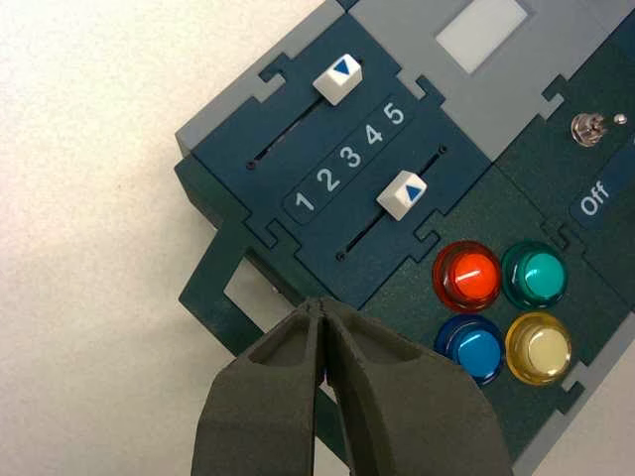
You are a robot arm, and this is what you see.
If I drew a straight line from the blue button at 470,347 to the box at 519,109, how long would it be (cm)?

11.9 cm.

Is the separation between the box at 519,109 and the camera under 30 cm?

Yep.

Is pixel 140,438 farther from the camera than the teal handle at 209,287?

Yep.

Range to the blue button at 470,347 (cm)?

18.9 cm.

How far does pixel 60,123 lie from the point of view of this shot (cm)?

25.1 cm.

